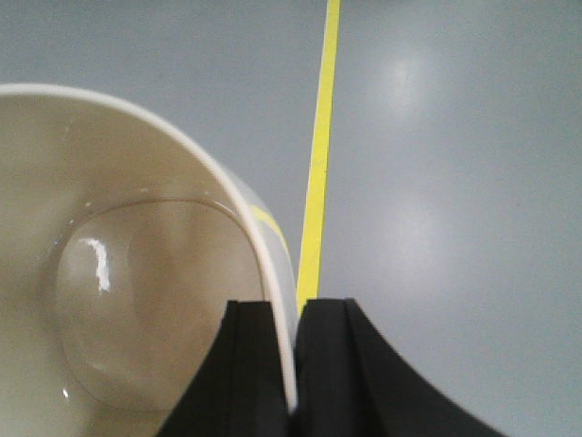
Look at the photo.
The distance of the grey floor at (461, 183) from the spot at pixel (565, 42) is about 84.8 centimetres.
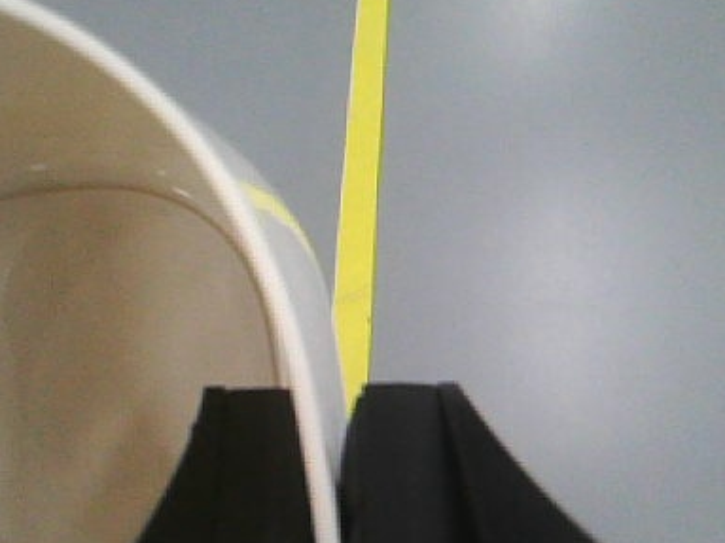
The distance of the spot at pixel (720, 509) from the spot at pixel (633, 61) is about 74.6 centimetres.
